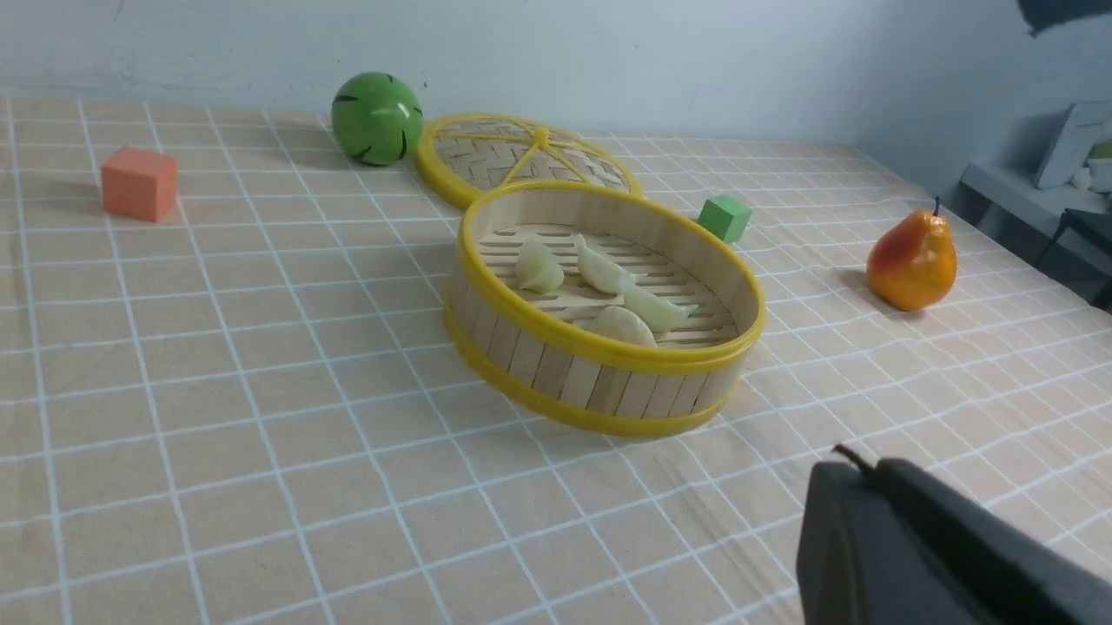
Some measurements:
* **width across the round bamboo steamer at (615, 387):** 8 inches.
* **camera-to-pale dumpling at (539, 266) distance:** 22 inches.
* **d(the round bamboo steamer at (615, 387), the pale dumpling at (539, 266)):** 5 inches.
